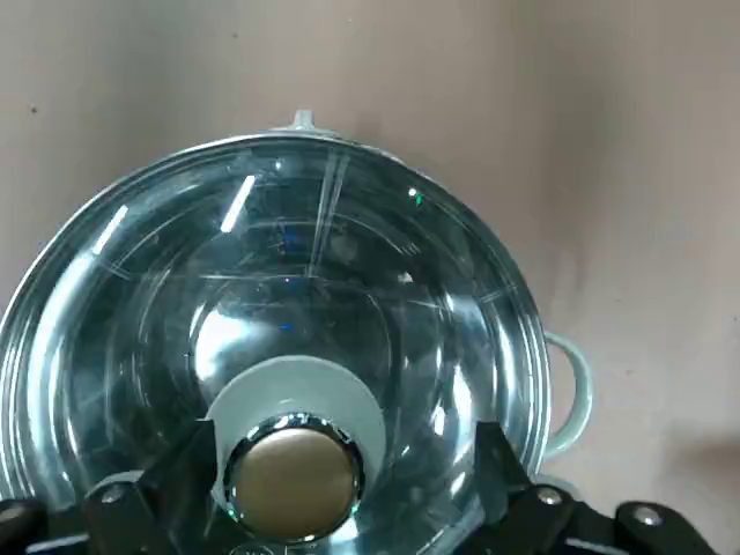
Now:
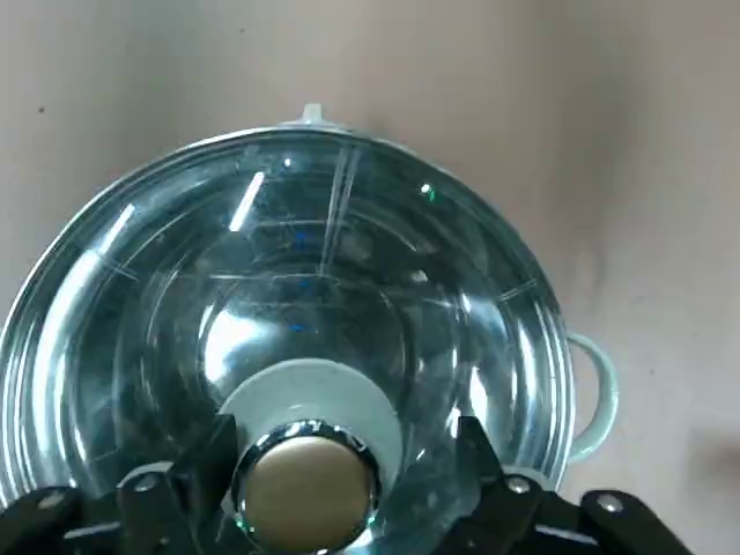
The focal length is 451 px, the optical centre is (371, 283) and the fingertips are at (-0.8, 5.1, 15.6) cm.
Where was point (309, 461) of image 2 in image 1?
[298, 452]
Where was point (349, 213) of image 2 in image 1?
[338, 216]
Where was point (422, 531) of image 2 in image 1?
[407, 524]
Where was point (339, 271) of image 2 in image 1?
[327, 271]
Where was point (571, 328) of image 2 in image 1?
[550, 330]
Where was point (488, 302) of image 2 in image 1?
[470, 303]
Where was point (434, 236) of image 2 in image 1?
[419, 239]
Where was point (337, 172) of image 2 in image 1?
[326, 177]
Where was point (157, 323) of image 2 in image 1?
[149, 321]
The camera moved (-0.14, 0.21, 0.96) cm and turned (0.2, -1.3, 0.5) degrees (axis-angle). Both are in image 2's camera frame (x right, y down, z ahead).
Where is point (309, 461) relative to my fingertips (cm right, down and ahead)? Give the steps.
Same point in image 1: (298, 452)
Lens distortion: small
With the camera's turn undone = (298, 452) rotated by (-0.2, 1.3, -0.5) degrees = (310, 454)
Parallax in y = 454 - 461 = -7 px, too small to triangulate
Depth ~ 13.2 cm
Right of the camera = (x - centre x) * depth / focal length = (309 - 371) * 13.2 / 451 = -1.8 cm
Down from the camera = (y - centre y) * depth / focal length = (461 - 283) * 13.2 / 451 = 5.2 cm
From the fingertips = (right, down, depth) - fingertips = (-1.8, 5.2, 13.2) - (-0.8, 5.1, 15.6) = (-1.0, 0.1, -2.4) cm
Is that point where the fingertips would close? yes
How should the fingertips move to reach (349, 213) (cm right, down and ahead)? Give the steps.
Same point in image 1: (338, 216)
Lens distortion: small
With the camera's turn undone = (338, 216) rotated by (-0.2, 1.3, -0.5) degrees = (348, 218)
Parallax in y = 218 - 213 = 5 px, too small to triangulate
Depth ~ 21.3 cm
Right of the camera = (x - centre x) * depth / focal length = (349 - 371) * 21.3 / 451 = -1.0 cm
Down from the camera = (y - centre y) * depth / focal length = (213 - 283) * 21.3 / 451 = -3.3 cm
From the fingertips = (right, down, depth) - fingertips = (-1.0, -3.3, 21.3) - (-0.8, 5.1, 15.6) = (-0.2, -8.4, 5.7) cm
Is that point where the fingertips would close? no
